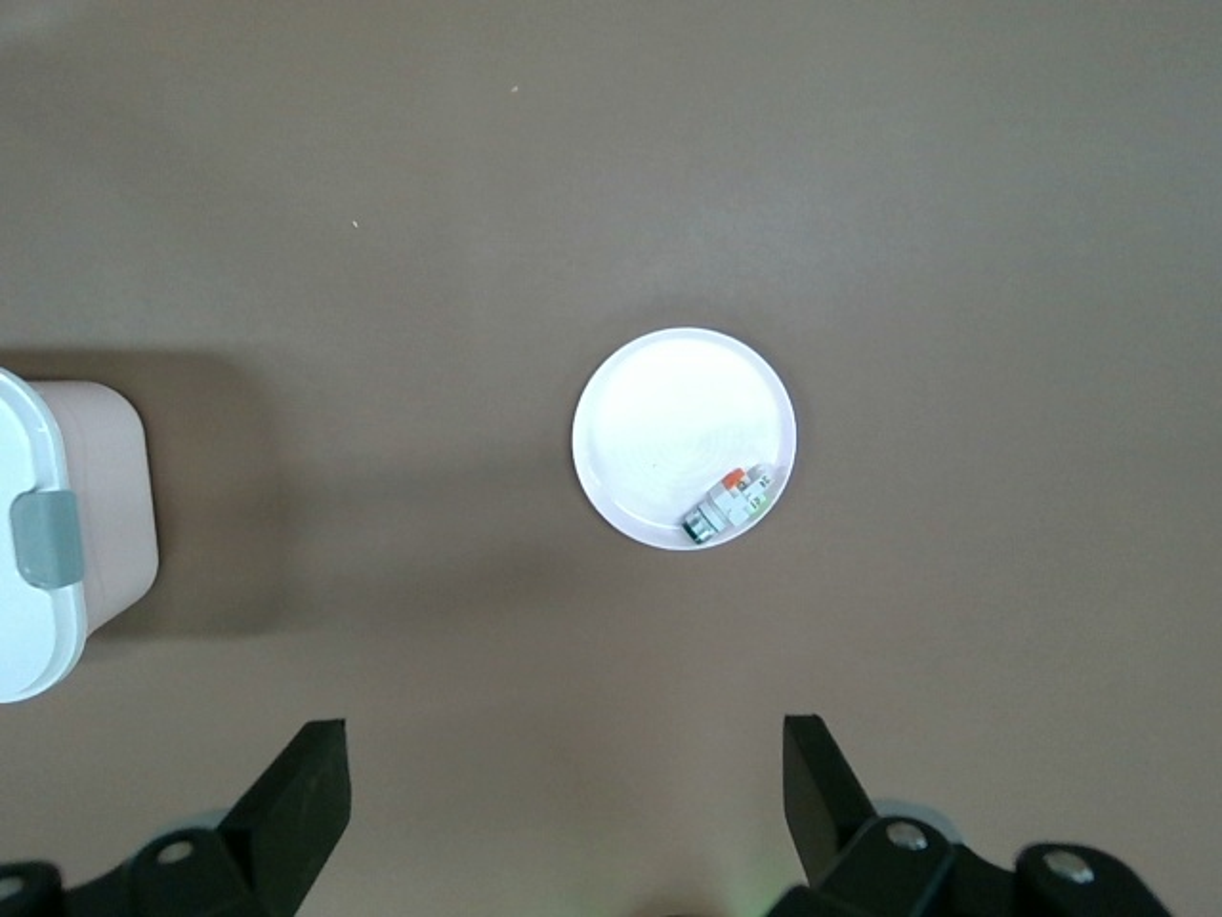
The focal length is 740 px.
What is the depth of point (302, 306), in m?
0.610
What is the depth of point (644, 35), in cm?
57.2
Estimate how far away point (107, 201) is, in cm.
59.7
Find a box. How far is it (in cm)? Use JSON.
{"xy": [48, 535], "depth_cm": 48.5}
